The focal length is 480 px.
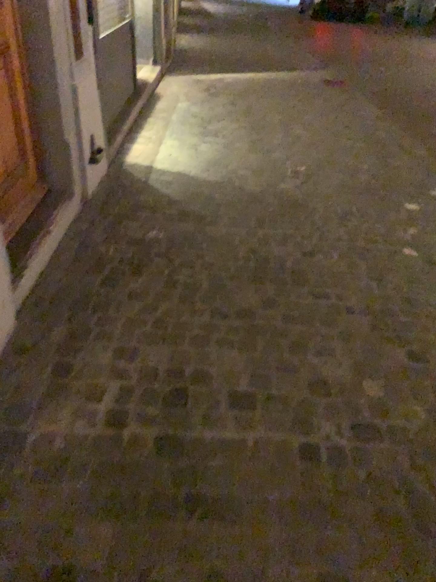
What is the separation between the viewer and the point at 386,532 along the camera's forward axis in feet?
4.44

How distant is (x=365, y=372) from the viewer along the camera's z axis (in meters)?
1.90

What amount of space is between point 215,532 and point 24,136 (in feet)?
6.81

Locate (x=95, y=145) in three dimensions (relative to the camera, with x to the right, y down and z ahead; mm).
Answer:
(-810, -925, 3225)

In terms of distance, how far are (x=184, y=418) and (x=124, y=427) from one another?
0.65 ft

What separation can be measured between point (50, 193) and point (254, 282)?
4.42ft

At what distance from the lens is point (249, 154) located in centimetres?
416

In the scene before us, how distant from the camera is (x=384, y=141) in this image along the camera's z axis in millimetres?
4746

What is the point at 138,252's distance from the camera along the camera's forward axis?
256 cm

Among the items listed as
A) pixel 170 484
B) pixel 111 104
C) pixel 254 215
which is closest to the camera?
pixel 170 484

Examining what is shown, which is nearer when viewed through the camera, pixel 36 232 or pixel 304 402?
pixel 304 402

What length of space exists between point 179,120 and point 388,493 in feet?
13.8

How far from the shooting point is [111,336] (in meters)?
1.95

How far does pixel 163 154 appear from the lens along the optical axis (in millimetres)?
3957

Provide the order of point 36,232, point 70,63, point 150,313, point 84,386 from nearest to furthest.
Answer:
point 84,386 → point 150,313 → point 36,232 → point 70,63

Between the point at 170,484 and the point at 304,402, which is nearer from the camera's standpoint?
the point at 170,484

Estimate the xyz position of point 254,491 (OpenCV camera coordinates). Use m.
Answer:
(0.11, 0.61, 1.43)

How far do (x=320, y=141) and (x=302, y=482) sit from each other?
12.5ft

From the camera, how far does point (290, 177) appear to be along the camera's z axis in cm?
375

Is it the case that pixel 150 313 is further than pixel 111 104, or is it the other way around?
pixel 111 104

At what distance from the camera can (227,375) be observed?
1827mm

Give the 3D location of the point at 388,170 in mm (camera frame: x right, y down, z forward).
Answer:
(1439, -959, 4074)

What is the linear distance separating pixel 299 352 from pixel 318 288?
0.52 metres
